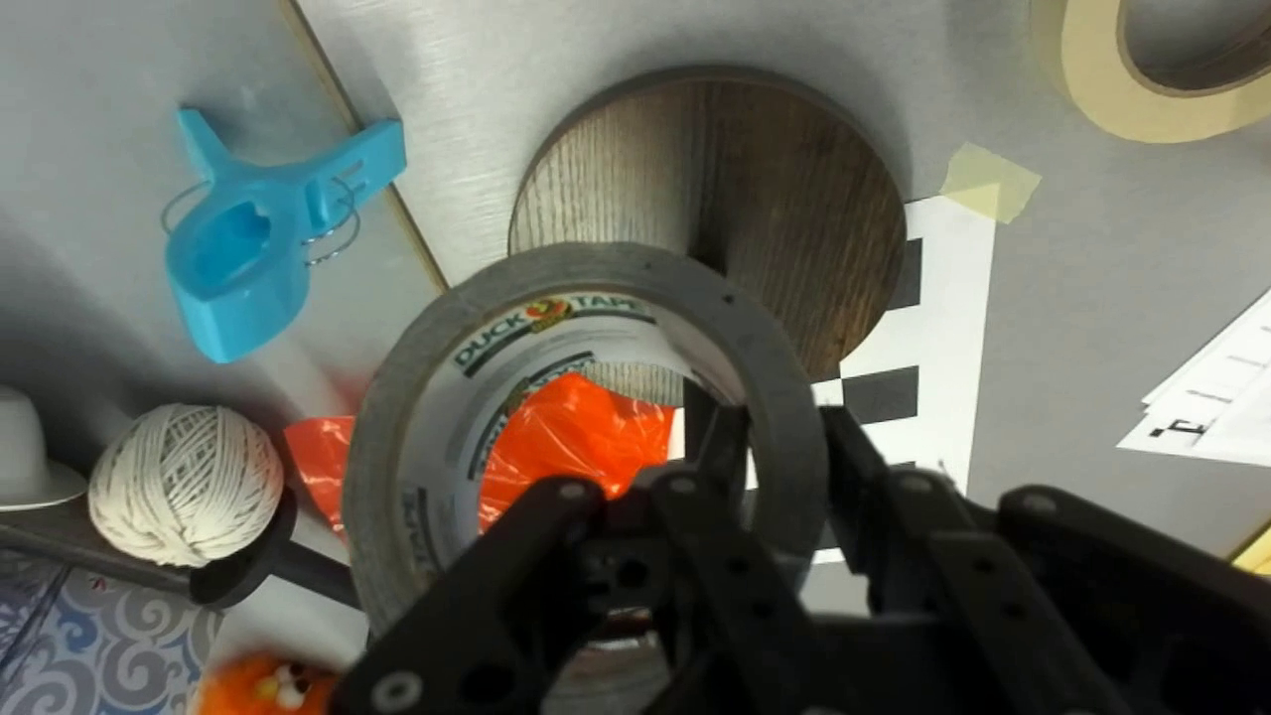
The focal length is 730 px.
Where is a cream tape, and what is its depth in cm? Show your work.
Position in the image: (990, 185)
Endpoints: (975, 211), (1001, 156)
Span in the image = √((1001 - 975)² + (211 - 156)²) = 61 px
Physical span ≈ 2.5 cm
Depth = focal length · physical span / span in the image = 730 · 2.5 / 61 = 29.9 cm
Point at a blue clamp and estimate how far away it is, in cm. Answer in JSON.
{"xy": [271, 207], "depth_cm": 23.4}
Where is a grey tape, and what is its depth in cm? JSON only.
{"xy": [624, 269], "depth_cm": 16.9}
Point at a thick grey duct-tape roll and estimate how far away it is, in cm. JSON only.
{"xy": [571, 306], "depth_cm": 17.4}
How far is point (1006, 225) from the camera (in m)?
0.33
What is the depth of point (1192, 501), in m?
0.47
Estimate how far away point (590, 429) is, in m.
0.40
